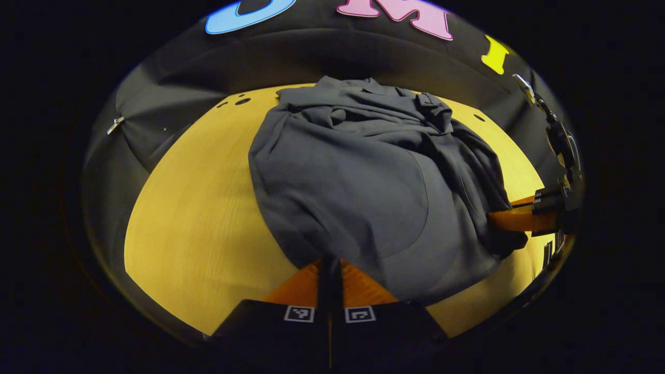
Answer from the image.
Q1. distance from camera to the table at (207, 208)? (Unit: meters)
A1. Approx. 0.187 meters.

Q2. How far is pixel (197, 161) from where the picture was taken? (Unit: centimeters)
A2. Approx. 25.0 centimeters.

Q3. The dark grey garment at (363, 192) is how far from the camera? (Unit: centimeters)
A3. Approx. 18.2 centimeters.

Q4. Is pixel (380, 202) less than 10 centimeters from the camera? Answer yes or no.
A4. No.

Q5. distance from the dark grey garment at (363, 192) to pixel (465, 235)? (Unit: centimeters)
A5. Approx. 13.4 centimeters.

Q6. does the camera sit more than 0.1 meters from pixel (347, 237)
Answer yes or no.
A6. Yes.

